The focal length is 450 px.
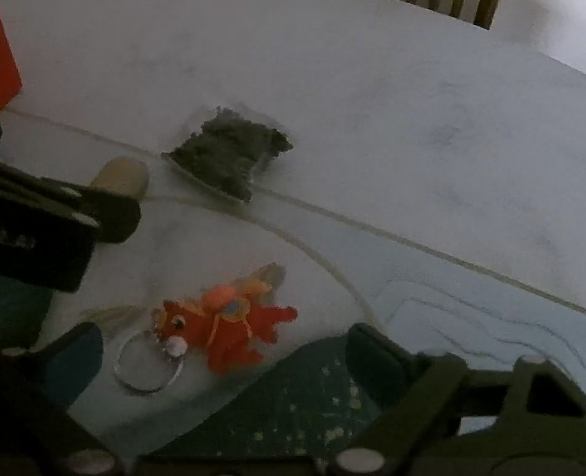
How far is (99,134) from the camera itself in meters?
0.261

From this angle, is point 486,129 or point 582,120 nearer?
point 486,129

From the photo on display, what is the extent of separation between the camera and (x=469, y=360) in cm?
19.0

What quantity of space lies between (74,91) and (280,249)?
7.77 inches

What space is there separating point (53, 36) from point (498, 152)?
1.222 feet

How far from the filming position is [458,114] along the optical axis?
0.296m

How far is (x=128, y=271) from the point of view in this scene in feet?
0.668

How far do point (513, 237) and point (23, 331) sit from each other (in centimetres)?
25.3

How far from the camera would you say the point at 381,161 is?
0.260 meters

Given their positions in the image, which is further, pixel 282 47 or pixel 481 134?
pixel 282 47

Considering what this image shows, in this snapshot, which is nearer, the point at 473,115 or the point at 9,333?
the point at 9,333

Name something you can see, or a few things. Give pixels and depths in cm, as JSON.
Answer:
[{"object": "red plush keychain", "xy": [222, 325], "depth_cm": 17.7}]

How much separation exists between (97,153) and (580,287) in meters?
0.288

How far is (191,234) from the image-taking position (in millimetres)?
219

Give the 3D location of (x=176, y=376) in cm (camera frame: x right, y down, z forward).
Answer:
(-4.6, 5.7, 17.5)

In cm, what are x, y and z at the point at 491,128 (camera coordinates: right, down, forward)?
(13.9, -7.3, 29.0)

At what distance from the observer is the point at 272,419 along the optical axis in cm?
16.9

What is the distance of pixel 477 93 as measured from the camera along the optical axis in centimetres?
31.5
